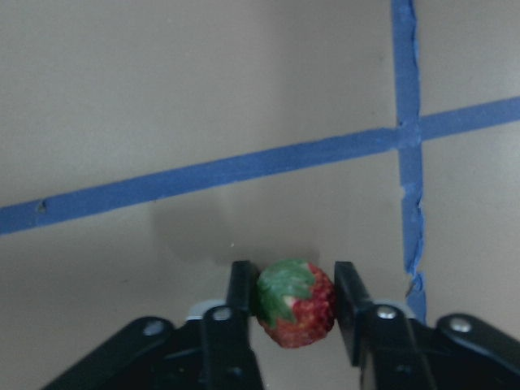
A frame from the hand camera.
- Before I do anything, I need to know how wide the strawberry @ (295, 292) is. Answer in mm. A rough figure will do.
- 27 mm
- depth of the strawberry @ (295, 292)
Answer in mm. A rough figure will do.
- 128 mm
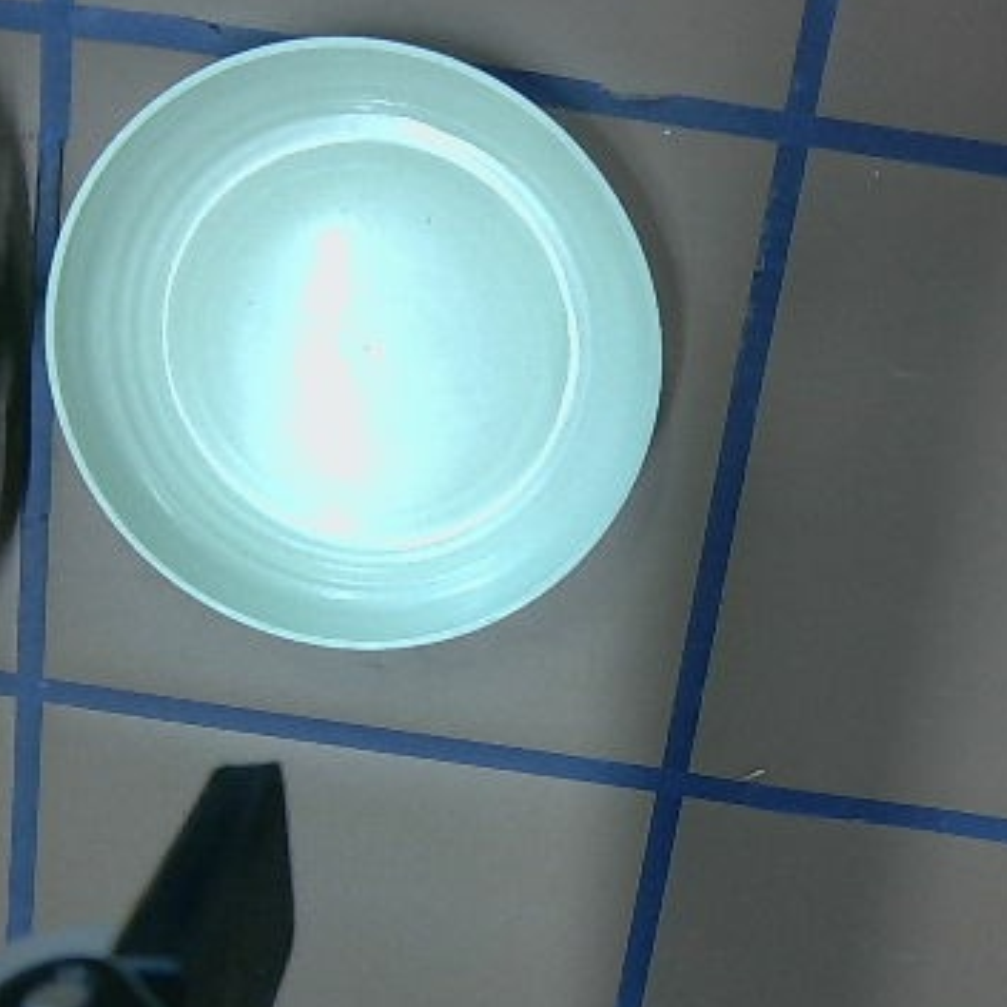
- Before I do anything, I need to know how wide the plate @ (355, 338) is. Answer in mm. A rough figure will do.
- 196 mm
- depth of the plate @ (355, 338)
Answer in mm. A rough figure will do.
- 443 mm
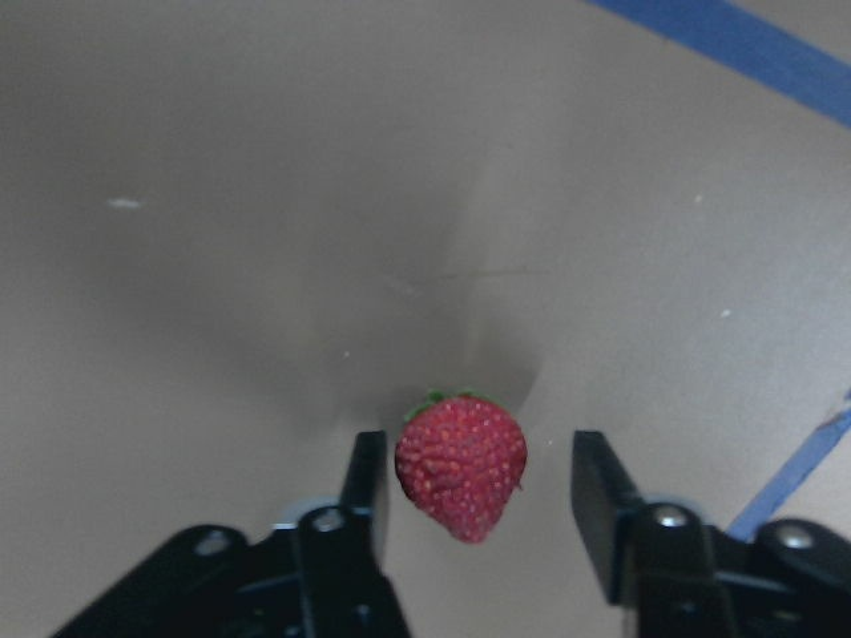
- depth of the strawberry @ (462, 445)
Answer in mm. A rough figure will do.
- 139 mm
